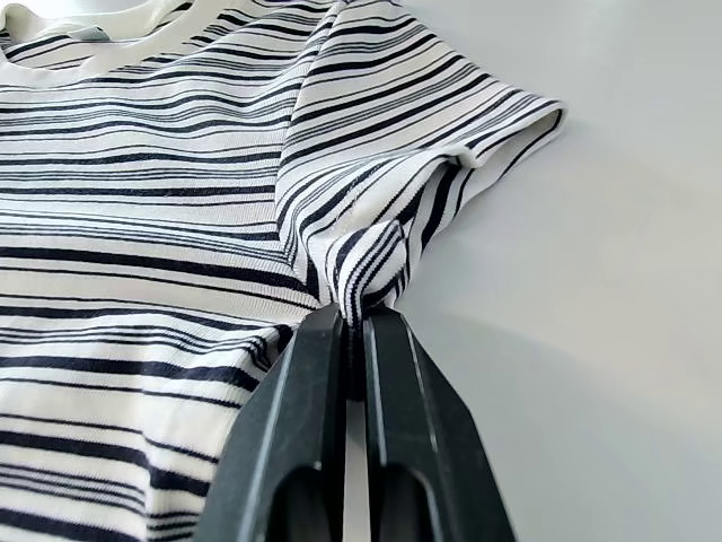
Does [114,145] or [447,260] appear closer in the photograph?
[447,260]

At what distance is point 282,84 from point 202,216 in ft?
0.27

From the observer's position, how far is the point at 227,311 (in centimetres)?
10.5

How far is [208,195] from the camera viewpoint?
5.37 inches

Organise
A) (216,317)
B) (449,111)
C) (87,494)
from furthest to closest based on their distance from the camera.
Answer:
(449,111)
(216,317)
(87,494)

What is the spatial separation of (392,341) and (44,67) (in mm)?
259

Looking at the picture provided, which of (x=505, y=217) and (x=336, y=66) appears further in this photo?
(x=336, y=66)

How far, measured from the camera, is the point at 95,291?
111mm

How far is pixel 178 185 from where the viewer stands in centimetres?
13.9

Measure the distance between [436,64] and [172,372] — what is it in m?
0.17

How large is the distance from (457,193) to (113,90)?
0.18 meters

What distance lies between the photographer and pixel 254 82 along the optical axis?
0.17 m

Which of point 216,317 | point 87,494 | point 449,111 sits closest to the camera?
point 87,494

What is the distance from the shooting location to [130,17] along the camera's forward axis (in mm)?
203

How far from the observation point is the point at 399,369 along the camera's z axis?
66mm

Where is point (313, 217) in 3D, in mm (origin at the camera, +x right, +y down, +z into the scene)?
(-15, -24, 111)

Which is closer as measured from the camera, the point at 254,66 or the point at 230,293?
the point at 230,293

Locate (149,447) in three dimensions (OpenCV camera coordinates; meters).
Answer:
(-0.046, 0.034, 0.076)

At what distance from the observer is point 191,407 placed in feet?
0.26

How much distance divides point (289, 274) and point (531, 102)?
12.2 centimetres

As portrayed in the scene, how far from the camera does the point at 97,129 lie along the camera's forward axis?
6.29 inches

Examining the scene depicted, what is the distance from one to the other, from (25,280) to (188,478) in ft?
0.33

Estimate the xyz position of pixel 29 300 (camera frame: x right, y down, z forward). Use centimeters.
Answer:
(-10.7, 0.3, 11.1)
